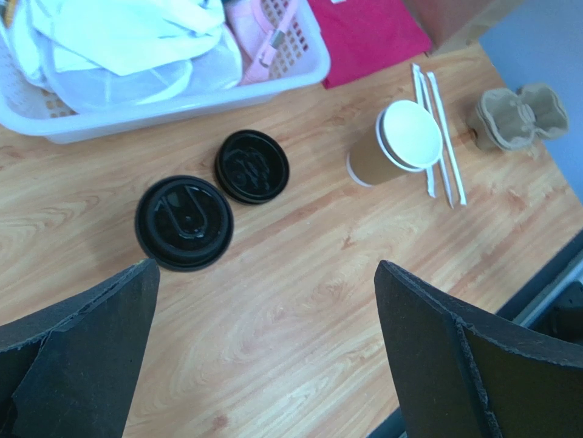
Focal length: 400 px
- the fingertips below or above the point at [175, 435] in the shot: above
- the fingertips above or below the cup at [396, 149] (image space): below
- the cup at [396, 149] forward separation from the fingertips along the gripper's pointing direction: 279 mm
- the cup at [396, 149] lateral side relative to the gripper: right
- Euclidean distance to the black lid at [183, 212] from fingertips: 213 mm
